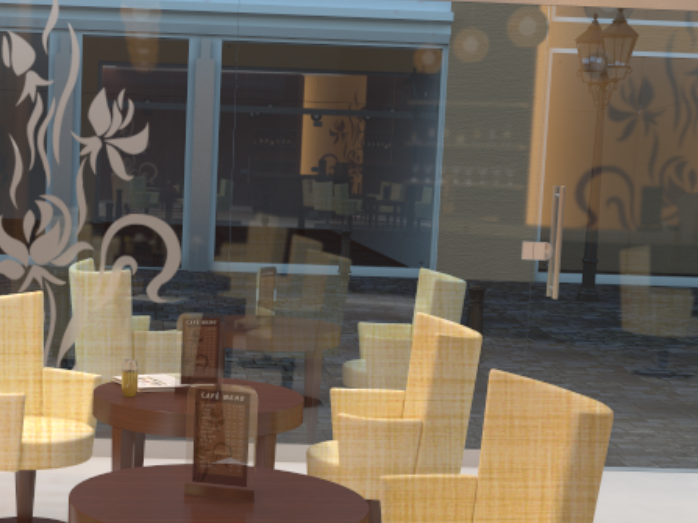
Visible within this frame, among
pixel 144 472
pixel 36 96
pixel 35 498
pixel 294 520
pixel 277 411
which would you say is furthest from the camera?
pixel 36 96

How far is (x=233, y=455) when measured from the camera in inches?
156

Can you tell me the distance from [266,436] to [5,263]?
2.50m

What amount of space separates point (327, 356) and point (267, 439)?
2.17m

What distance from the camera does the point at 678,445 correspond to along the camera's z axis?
785 cm

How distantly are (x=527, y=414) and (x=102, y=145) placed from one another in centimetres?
357

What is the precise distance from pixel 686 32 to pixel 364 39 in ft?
5.63

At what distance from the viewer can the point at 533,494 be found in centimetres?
438

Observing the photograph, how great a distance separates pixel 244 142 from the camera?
737 centimetres

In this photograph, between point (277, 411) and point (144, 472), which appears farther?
point (277, 411)

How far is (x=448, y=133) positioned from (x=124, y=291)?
193 centimetres

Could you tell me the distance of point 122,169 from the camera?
23.9 feet

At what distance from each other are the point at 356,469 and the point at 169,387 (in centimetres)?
89

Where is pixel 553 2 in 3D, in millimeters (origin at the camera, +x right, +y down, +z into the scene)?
(1064, -1360, 7527)

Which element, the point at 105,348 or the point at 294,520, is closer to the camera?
the point at 294,520

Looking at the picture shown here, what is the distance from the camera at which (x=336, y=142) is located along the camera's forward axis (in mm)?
7438

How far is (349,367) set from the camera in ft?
24.8

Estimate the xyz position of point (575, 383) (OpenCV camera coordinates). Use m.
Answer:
(1.23, 0.67, 7.73)

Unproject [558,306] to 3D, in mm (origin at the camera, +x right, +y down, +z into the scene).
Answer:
(1126, 250, 7684)

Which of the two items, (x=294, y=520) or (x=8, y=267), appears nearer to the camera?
(x=294, y=520)

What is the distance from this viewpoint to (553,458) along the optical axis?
4327 mm

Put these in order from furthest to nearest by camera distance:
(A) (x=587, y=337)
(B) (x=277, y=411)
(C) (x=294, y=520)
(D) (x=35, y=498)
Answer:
(A) (x=587, y=337)
(D) (x=35, y=498)
(B) (x=277, y=411)
(C) (x=294, y=520)

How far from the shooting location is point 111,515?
3.71 meters
